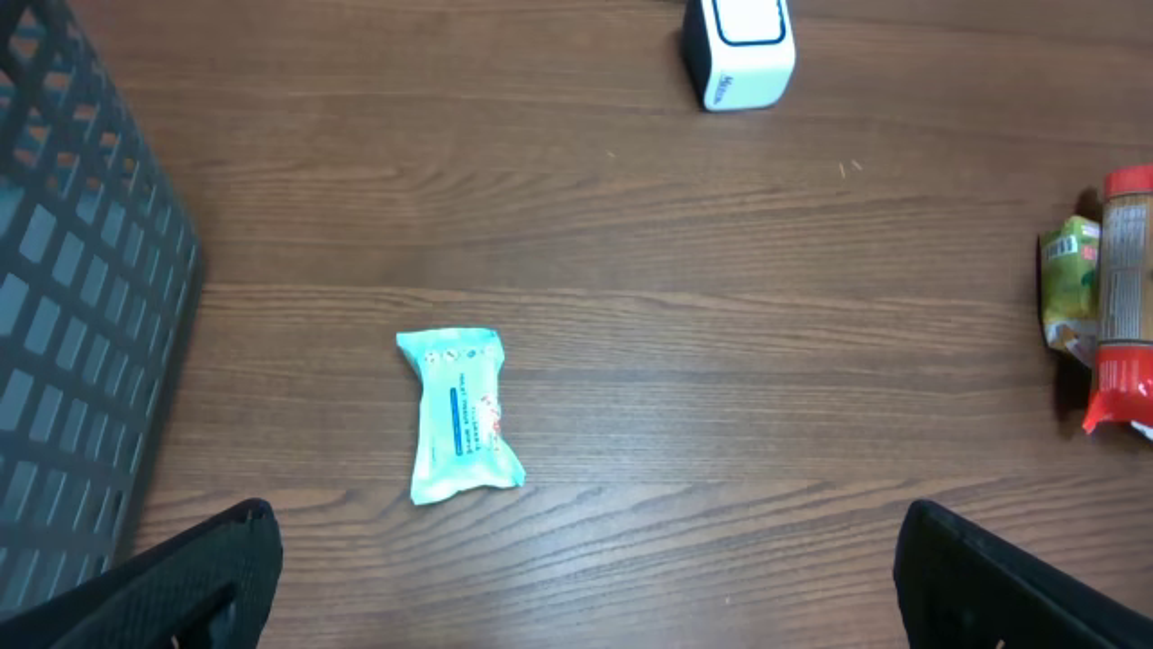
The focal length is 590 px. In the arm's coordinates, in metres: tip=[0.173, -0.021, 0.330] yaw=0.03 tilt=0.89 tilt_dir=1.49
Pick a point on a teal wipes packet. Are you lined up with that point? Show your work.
Teal wipes packet: at (465, 460)
Spot straight below the gripper: (505, 579)
Offset right in the picture ≈ -0.033 m
Offset up in the picture ≈ 0.074 m
Picture right, in the arm's axes = (cos(yaw), sin(yaw)) = (cos(0.03), sin(0.03)) = (1.000, 0.030)
Picture up, in the arm's axes = (-sin(yaw), cos(yaw)) = (-0.030, 1.000)
Move = offset right × picture right + offset up × picture up = -0.033 × (1.000, 0.030) + 0.074 × (-0.030, 1.000) = (-0.035, 0.073) m
Goal = tip + move = (0.173, -0.021) + (-0.035, 0.073) = (0.138, 0.052) m
Length of the move = √((-0.035)² + 0.073²) = 0.081 m
Lined up (within 0.02 m)? 0.081 ≥ 0.02, so no
